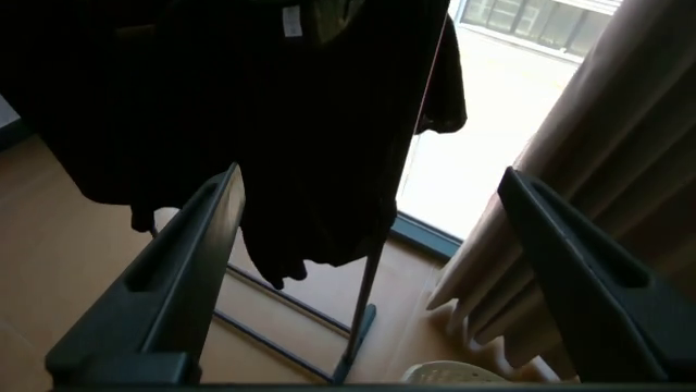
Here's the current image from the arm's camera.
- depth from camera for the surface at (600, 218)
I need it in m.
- Approximately 0.71 m.
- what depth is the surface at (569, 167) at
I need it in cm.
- 70 cm, roughly.
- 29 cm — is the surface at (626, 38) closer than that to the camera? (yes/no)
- no
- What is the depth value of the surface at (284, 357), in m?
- It's roughly 1.13 m from the lens.
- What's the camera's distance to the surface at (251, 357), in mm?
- Around 1121 mm.
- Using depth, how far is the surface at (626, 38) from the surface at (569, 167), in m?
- Looks like 0.25 m.
